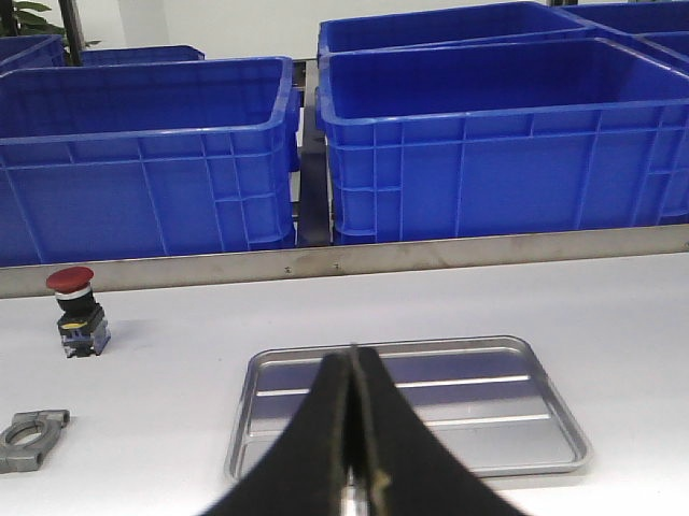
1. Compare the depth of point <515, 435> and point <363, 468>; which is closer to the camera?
point <363, 468>
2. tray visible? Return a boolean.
True
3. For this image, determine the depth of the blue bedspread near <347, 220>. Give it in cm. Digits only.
Not visible
